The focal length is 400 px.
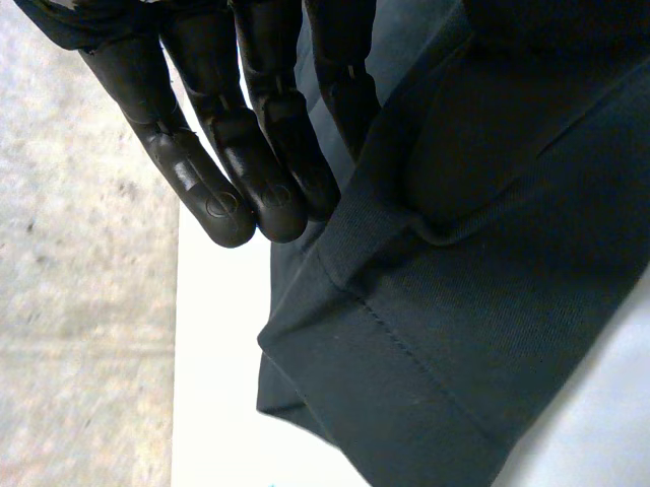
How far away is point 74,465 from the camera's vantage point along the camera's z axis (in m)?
0.40

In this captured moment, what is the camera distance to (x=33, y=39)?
53.6 centimetres

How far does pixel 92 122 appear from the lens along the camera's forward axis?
54.4cm

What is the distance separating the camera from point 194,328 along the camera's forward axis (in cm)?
44.6

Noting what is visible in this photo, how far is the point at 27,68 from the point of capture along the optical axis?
51.8cm

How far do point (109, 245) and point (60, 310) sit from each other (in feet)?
0.31

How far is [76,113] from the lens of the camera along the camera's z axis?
53.6 centimetres

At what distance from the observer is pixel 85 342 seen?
0.44 meters

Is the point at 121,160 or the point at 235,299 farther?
the point at 121,160

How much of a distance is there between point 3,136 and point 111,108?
140 mm

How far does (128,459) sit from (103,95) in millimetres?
481

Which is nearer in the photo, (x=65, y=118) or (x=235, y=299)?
(x=235, y=299)

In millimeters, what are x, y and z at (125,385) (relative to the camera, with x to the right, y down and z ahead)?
(-228, 157, 450)

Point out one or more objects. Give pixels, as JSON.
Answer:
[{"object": "shorts", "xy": [488, 305]}]

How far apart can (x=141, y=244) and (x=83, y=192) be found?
0.313 ft

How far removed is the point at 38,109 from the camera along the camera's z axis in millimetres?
508

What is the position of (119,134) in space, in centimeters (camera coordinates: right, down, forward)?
(-29.2, -15.9, 56.0)
